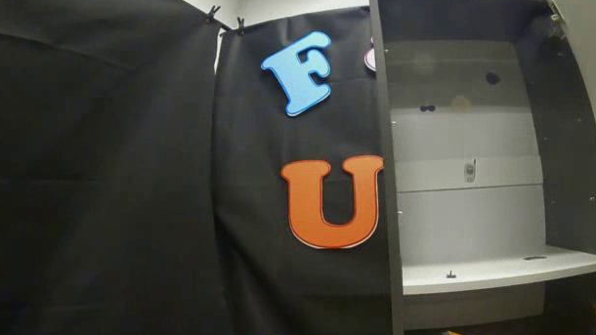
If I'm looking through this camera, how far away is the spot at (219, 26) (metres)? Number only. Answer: 1.174
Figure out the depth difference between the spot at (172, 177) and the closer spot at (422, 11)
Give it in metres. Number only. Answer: 0.410
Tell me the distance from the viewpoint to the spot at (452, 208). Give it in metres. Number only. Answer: 0.608
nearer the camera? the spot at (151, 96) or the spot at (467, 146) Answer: spot at (467, 146)
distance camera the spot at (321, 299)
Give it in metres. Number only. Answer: 0.855
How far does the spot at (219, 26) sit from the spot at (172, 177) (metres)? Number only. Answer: 0.739
